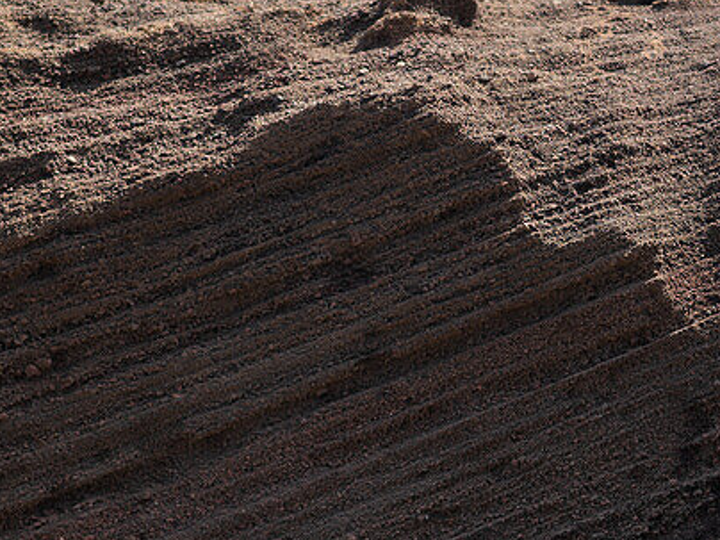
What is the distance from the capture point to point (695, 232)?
7940 mm

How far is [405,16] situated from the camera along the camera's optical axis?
927 centimetres

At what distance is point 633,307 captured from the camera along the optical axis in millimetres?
7689

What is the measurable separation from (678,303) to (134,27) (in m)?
4.60

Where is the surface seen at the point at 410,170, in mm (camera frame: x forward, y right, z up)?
(8132, 361, 705)

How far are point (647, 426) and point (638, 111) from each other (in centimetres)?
255

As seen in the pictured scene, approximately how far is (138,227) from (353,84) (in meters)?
1.90

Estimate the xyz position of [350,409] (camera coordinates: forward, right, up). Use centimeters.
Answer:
(759, -6, -89)

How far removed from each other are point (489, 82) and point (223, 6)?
2.38 m

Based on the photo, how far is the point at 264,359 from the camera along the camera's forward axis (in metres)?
7.69

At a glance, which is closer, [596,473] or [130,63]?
[596,473]

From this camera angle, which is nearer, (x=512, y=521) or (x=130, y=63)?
(x=512, y=521)

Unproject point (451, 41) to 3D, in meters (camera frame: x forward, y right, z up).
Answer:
(9.25, 0.74, 1.84)

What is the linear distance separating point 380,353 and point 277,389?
707 mm

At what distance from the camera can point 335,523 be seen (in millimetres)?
7381

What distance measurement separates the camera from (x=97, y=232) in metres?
7.93

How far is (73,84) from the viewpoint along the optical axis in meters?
8.64

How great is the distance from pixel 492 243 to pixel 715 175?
176 cm

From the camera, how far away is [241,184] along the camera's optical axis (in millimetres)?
8129

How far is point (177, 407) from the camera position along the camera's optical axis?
7604 mm
